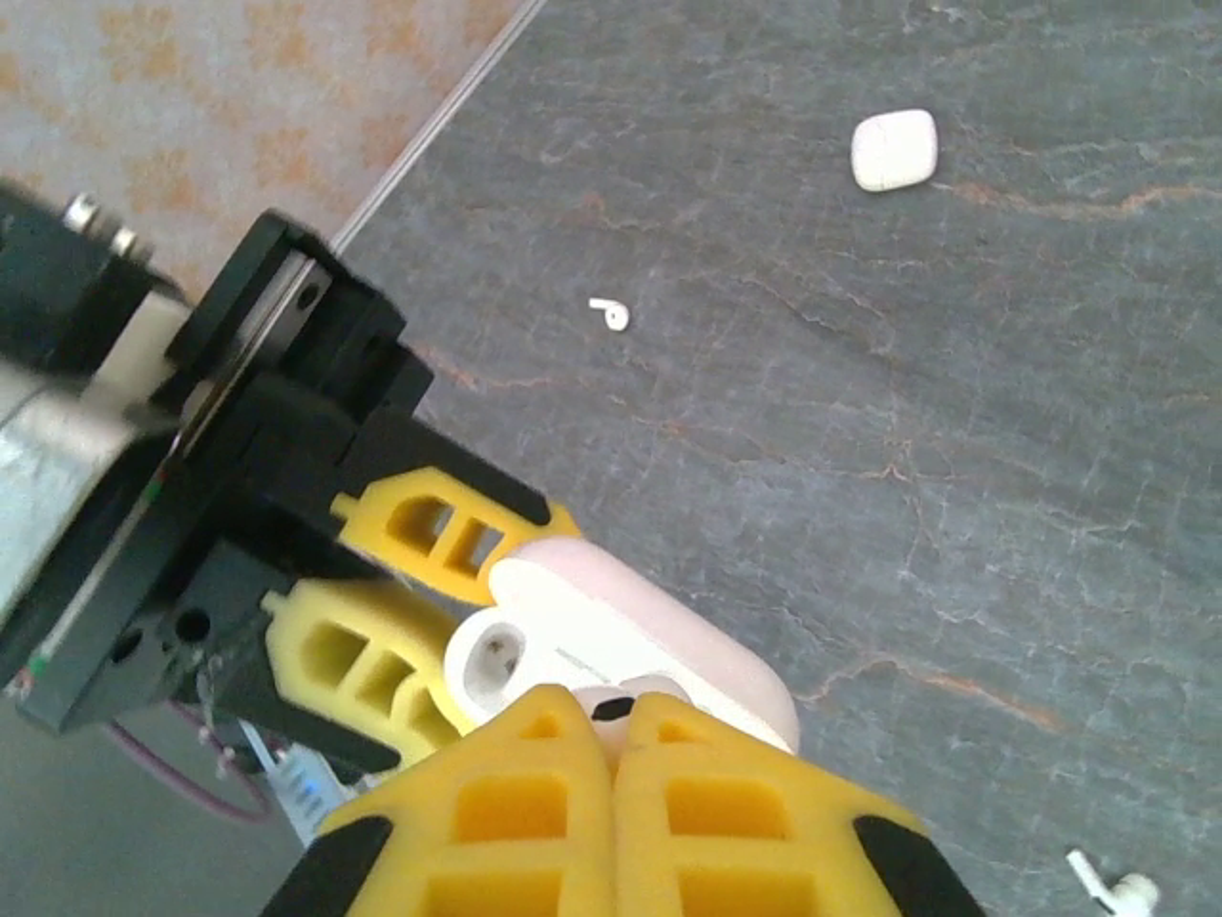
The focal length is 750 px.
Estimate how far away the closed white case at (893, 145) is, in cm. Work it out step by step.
True size ~ 4.2 cm
Endpoints: (888, 114), (900, 187)
Size in pixels = sqrt((900 - 888)**2 + (187 - 114)**2) = 74 px
Distance = focal length * true size / size in pixels = 750 * 4.2 / 74 = 42.6 cm
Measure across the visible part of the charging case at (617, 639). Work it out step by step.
True size ~ 5.4 cm
Endpoints: (460, 625), (751, 652)
Size in pixels = sqrt((751 - 460)**2 + (652 - 625)**2) = 292 px
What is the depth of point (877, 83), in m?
0.449
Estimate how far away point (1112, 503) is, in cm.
33.9
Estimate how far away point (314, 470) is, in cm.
13.1
